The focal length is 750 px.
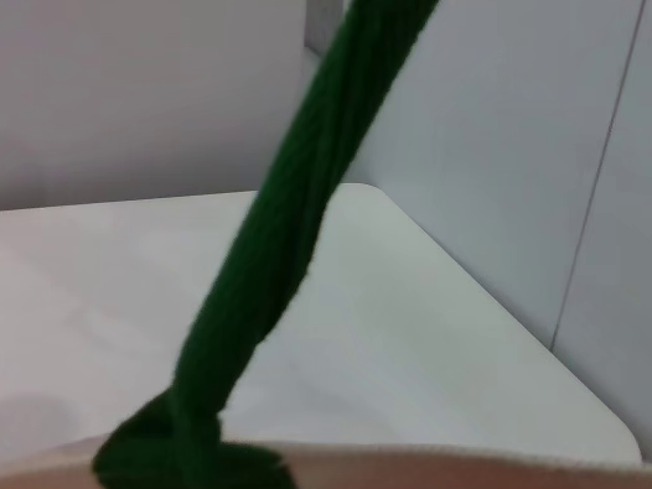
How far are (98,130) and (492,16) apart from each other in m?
0.368

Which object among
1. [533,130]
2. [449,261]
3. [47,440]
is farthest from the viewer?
[449,261]

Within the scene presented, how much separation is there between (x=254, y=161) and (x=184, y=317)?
1.008 feet

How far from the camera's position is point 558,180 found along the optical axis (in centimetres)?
50.2

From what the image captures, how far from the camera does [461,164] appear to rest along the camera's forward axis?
60.8 centimetres

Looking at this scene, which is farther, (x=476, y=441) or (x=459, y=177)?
(x=459, y=177)

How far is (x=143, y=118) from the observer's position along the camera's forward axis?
71.7 centimetres

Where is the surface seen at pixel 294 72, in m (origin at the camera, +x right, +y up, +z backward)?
(-0.032, 0.176, -0.776)

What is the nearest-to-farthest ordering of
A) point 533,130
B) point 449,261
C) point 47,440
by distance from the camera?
point 47,440 < point 533,130 < point 449,261

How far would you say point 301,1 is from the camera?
74.2 centimetres

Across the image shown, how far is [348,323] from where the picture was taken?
52.7 cm

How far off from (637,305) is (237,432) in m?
0.248

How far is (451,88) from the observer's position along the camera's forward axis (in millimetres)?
611

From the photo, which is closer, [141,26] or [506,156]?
[506,156]

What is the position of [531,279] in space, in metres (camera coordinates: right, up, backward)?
(0.149, -0.025, -0.540)

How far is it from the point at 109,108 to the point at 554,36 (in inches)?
15.86

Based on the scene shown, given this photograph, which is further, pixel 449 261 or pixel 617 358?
pixel 449 261

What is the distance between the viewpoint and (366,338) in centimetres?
51.3

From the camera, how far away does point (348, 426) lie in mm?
439

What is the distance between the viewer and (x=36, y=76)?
65.7cm

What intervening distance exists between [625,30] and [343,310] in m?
0.257

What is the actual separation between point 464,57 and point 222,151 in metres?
0.285

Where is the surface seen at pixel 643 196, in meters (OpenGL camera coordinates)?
(0.183, 0.028, -0.432)
